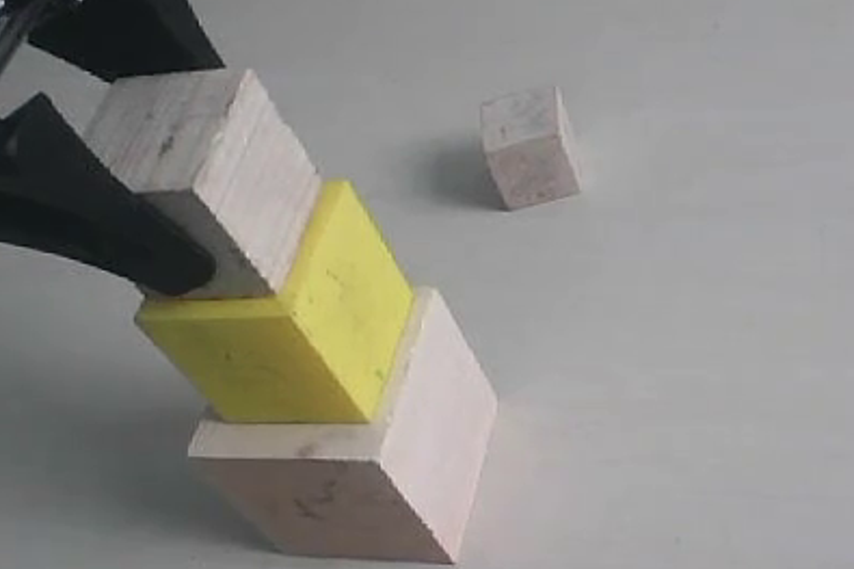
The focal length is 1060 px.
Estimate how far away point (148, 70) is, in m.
0.326
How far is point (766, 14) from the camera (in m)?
0.578
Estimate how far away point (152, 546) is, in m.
0.484
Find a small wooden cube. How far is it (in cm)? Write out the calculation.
Position in the image: (528, 137)
Opposite edges: (516, 95), (543, 202)
Span in pixels = √((543 - 516)² + (202 - 95)²) = 110 px
Actual span ≈ 5.4 cm
Depth = focal length × actual span / span in pixels = 1060 × 5.4 / 110 = 52.0 cm
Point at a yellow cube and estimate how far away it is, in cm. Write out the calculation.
Position in the image: (301, 353)
Opposite edges: (204, 395), (398, 269)
Span in pixels = √((398 - 204)² + (395 - 269)²) = 231 px
Actual span ≈ 8.3 cm
Depth = focal length × actual span / span in pixels = 1060 × 8.3 / 231 = 38.1 cm
